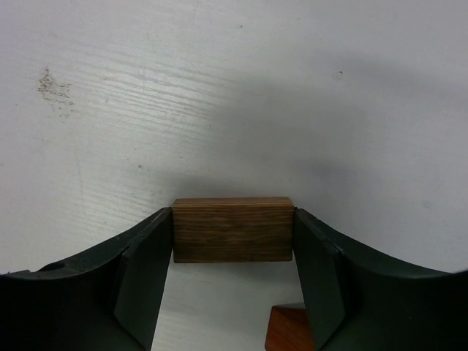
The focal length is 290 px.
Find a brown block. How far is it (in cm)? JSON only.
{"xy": [215, 229], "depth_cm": 13.8}
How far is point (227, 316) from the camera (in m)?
0.164
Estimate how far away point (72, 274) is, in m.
0.063
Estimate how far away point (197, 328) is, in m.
0.165
